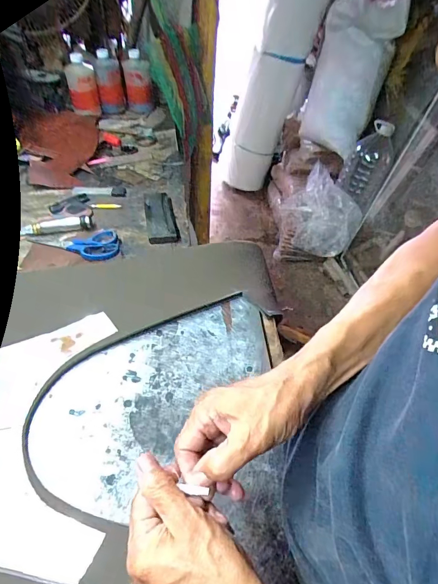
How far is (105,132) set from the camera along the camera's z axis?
0.962 m

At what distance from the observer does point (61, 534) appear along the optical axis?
36.4 centimetres

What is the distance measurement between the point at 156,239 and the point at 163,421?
0.344m

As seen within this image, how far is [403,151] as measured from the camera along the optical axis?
1.558 metres

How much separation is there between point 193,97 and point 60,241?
2.544ft

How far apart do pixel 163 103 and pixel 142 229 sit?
540 millimetres

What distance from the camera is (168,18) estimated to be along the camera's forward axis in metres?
1.010

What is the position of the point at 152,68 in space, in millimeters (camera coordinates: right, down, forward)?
(-179, -604, 1000)

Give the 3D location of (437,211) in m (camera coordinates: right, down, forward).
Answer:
(1.003, -0.371, 1.698)

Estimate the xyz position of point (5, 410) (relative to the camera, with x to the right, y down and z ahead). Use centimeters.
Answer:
(-25.7, 14.2, 44.5)

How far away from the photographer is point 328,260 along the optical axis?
6.017 feet

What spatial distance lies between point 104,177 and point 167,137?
0.254 meters

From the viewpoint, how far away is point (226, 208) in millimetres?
2254

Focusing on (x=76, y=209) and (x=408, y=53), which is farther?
(x=408, y=53)

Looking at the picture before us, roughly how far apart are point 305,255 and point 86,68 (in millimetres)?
1248

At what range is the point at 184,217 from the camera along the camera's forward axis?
74.9 centimetres

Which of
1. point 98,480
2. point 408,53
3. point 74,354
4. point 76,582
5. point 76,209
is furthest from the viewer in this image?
point 408,53

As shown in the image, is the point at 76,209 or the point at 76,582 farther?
the point at 76,209

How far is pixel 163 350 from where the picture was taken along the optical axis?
1.663 ft

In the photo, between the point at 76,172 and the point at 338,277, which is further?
the point at 338,277

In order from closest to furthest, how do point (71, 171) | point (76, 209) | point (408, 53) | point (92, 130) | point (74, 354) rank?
point (74, 354), point (76, 209), point (71, 171), point (92, 130), point (408, 53)

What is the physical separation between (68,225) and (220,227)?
1.436 m

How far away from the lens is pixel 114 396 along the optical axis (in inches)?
18.32
